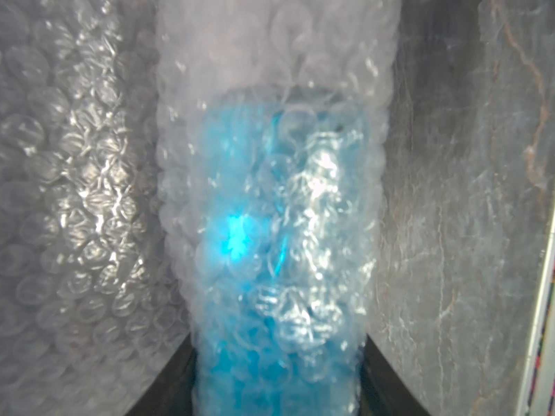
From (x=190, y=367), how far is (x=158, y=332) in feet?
0.131

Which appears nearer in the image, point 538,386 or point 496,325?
point 496,325

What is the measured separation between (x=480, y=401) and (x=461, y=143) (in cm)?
18.3

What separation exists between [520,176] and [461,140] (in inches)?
2.31

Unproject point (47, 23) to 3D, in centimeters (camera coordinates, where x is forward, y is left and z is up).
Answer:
(7.9, 8.2, 6.1)

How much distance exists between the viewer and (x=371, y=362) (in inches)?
2.99

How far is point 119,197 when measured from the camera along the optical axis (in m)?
0.092

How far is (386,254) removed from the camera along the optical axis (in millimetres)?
138

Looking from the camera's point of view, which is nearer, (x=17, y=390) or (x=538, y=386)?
(x=17, y=390)

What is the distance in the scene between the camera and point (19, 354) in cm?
9.3

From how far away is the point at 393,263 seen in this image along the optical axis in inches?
5.53

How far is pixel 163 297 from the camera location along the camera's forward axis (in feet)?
0.347

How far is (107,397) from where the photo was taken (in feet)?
0.346

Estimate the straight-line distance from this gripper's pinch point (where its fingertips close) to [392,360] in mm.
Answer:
102

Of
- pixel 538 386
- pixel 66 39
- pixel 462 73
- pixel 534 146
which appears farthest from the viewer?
pixel 538 386

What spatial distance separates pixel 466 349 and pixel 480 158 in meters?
0.124

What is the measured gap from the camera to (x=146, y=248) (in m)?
0.100

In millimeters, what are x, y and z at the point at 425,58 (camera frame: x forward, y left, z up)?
(128, -80, 76)

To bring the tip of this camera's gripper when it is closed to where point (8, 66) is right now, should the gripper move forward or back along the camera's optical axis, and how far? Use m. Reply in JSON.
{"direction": "back", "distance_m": 0.018}

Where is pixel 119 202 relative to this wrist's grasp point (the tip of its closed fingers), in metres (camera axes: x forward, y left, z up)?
(-0.003, 0.061, 0.051)

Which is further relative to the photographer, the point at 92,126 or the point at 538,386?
the point at 538,386

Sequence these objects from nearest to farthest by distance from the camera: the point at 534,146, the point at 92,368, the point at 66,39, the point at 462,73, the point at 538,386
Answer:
1. the point at 66,39
2. the point at 92,368
3. the point at 462,73
4. the point at 534,146
5. the point at 538,386

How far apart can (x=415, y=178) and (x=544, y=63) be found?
0.116 m

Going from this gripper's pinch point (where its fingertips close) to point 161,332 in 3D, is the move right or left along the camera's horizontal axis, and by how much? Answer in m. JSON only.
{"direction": "left", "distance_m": 0.051}

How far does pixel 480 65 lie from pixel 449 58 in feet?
0.078

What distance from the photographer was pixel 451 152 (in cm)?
14.2

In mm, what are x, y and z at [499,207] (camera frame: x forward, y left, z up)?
(159, -147, 0)
